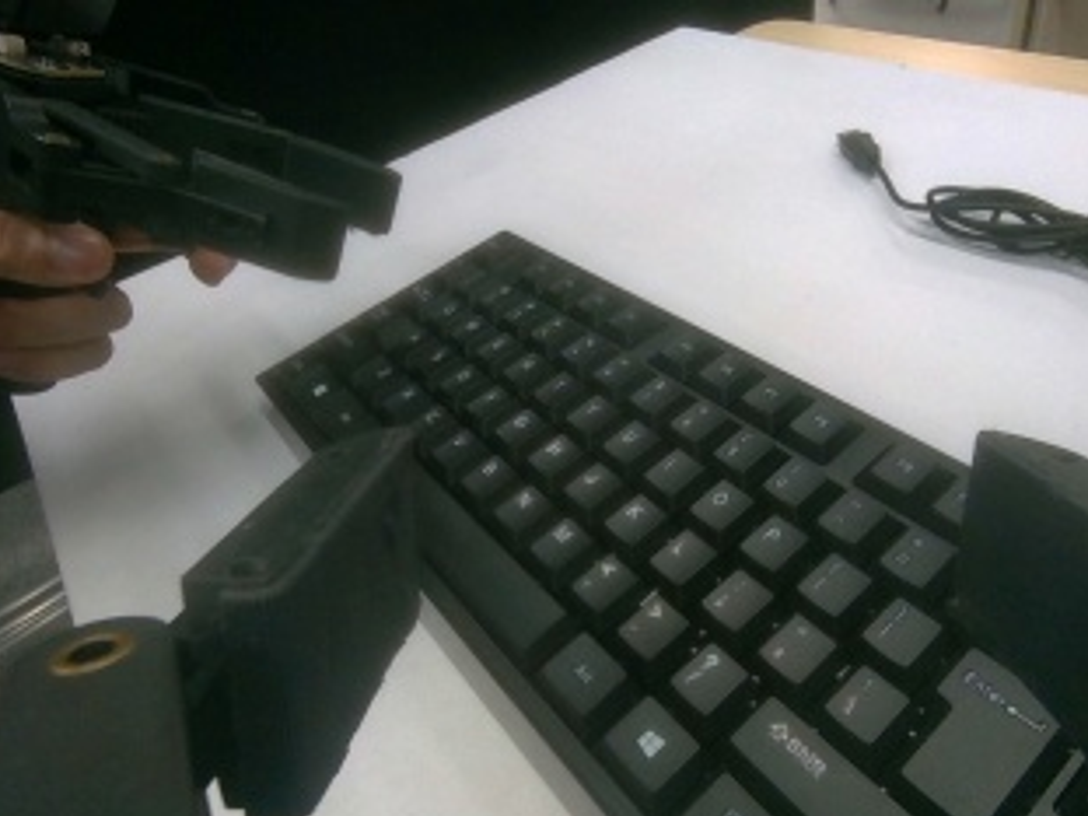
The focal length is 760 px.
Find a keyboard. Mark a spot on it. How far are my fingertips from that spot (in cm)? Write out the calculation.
Where the fingertips would meet: pixel (678, 465), depth ≈ 11.2 cm
Keyboard: pixel (694, 541), depth ≈ 20.0 cm
Ahead = object depth − fingertip depth = 20.0 − 11.2 = 8.8 cm
Right of the fingertips ≈ 1.1 cm
Down from the fingertips ≈ 2.5 cm
Distance = √(ahead² + right² + down²) = √(8.8² + 1.1² + 2.5²) = 9.2 cm
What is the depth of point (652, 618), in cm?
18.6
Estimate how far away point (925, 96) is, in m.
0.422
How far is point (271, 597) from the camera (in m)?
0.062
